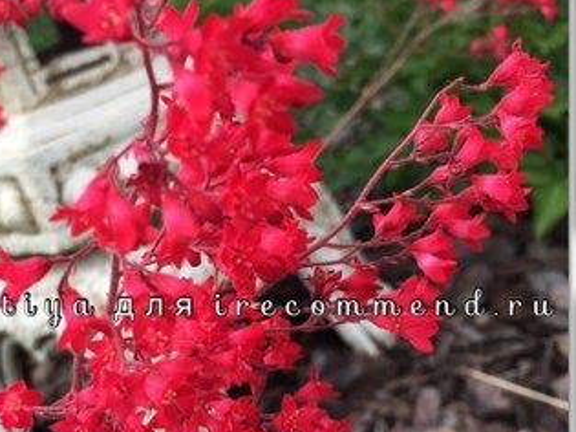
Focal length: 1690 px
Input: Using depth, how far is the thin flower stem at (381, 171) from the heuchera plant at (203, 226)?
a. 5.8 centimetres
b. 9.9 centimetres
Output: a
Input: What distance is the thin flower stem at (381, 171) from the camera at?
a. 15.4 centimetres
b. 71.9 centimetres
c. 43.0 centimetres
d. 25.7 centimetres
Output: c
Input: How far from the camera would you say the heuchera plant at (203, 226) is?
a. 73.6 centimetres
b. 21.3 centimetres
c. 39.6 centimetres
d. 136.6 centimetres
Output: c
